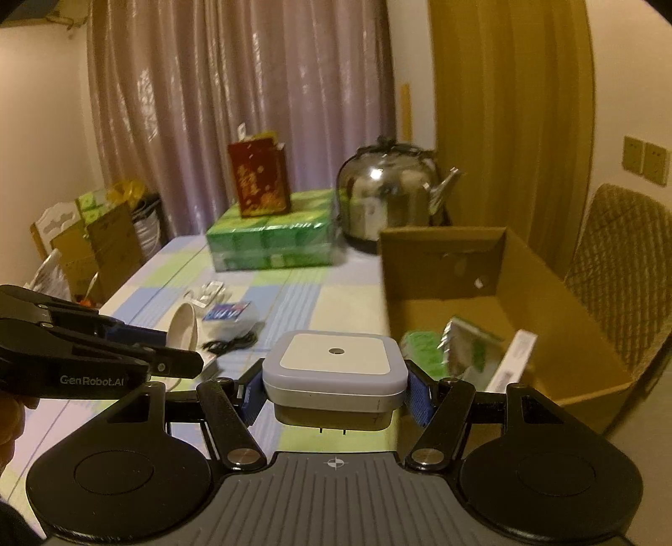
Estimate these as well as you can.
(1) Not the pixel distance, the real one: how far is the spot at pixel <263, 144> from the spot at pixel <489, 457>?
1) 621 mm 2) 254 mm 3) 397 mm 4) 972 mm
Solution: 1
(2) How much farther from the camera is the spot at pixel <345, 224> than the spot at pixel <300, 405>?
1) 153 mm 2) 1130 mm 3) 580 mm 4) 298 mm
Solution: 3
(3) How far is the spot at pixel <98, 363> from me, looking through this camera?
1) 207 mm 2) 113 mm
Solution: 2
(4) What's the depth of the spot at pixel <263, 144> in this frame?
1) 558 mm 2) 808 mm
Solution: 1
